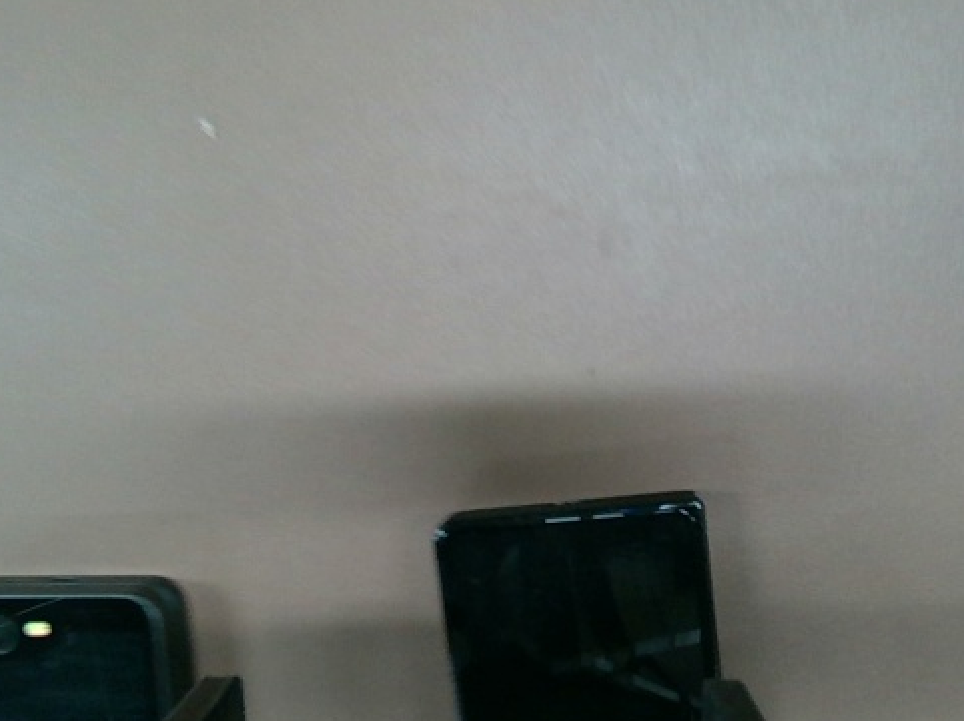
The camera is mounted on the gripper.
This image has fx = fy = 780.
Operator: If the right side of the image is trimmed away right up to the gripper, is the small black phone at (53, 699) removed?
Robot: No.
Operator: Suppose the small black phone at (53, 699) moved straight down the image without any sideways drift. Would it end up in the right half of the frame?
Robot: No.
